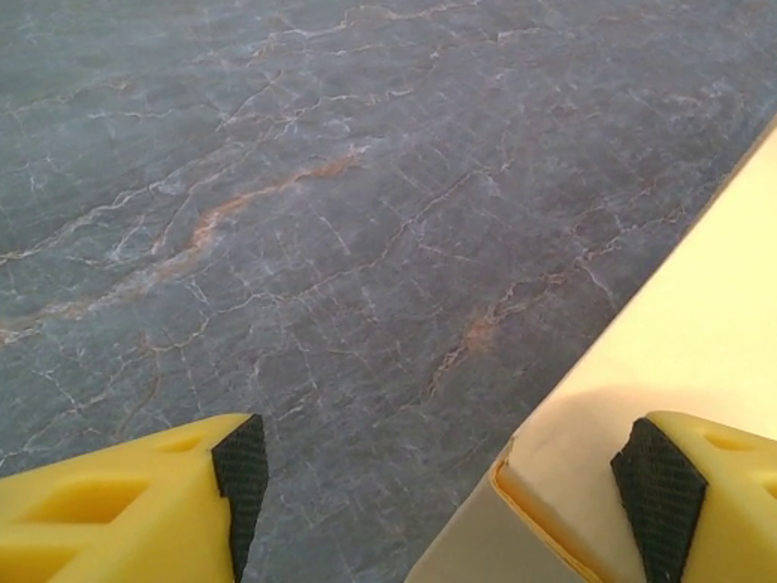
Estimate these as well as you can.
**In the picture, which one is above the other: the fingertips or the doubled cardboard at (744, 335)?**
the doubled cardboard at (744, 335)

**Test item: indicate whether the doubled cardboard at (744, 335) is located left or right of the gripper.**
right

